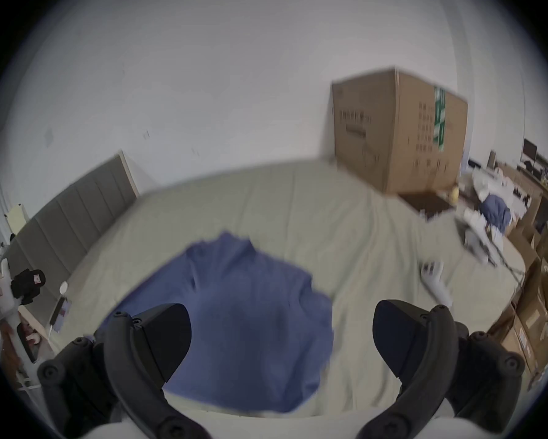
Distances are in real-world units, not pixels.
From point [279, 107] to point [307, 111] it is 18.2 cm.
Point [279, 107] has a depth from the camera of 93.6 cm.
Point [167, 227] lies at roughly 62.1 cm from the camera.
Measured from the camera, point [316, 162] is 102.1 cm away.
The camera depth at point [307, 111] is 95.8 cm.
